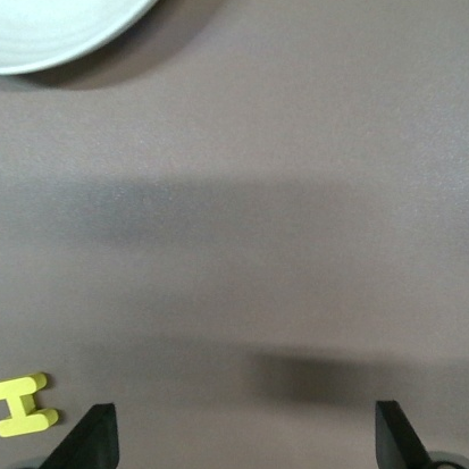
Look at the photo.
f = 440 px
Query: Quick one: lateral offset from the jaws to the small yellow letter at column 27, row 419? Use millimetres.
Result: left 117 millimeters
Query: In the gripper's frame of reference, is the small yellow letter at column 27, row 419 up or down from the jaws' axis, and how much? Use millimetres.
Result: down 36 millimeters
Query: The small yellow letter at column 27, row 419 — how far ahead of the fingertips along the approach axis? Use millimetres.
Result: 59 millimeters
